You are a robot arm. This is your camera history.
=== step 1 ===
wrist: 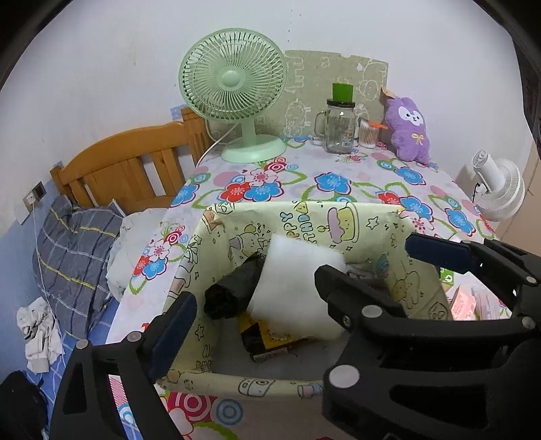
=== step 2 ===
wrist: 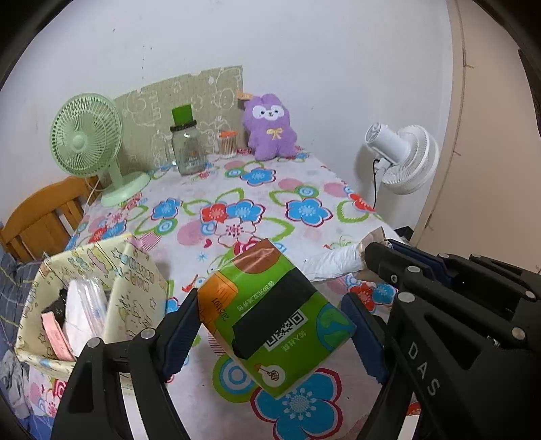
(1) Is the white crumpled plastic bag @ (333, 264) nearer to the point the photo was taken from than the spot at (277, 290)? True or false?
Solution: false
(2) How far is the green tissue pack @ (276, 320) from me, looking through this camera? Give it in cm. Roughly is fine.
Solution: Somewhere near 9cm.
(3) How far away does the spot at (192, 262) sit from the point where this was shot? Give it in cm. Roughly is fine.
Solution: Somewhere near 29cm.
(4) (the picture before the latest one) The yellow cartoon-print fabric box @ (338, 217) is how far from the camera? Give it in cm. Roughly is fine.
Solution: Approximately 19cm.
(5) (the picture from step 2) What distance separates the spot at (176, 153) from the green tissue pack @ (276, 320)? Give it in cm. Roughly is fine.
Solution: I get 52cm.
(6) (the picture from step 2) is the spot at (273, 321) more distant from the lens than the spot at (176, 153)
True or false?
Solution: false
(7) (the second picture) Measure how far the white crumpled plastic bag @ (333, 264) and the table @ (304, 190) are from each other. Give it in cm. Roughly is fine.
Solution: approx 29cm
